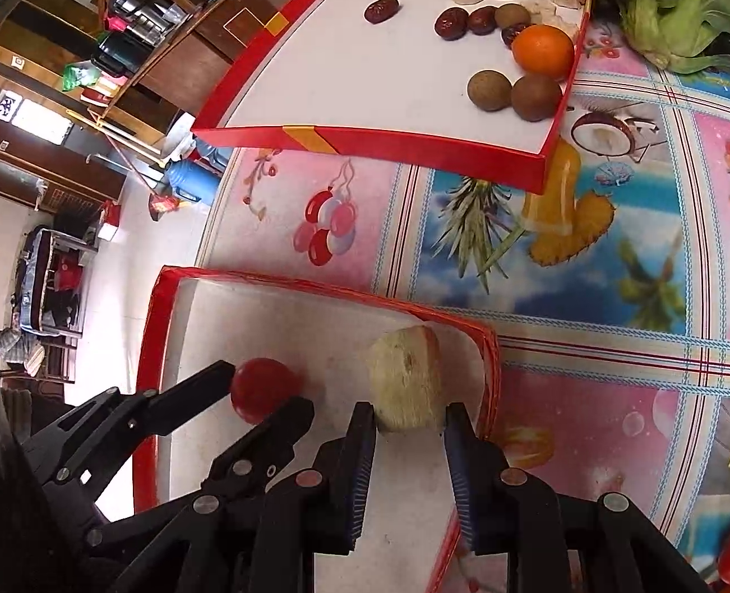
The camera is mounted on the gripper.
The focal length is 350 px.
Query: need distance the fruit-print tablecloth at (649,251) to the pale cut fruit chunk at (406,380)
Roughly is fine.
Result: 116 mm
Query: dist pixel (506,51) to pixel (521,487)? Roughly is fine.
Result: 220 mm
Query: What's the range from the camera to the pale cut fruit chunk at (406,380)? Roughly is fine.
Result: 110 mm
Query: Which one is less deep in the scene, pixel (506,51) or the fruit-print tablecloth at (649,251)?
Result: the fruit-print tablecloth at (649,251)
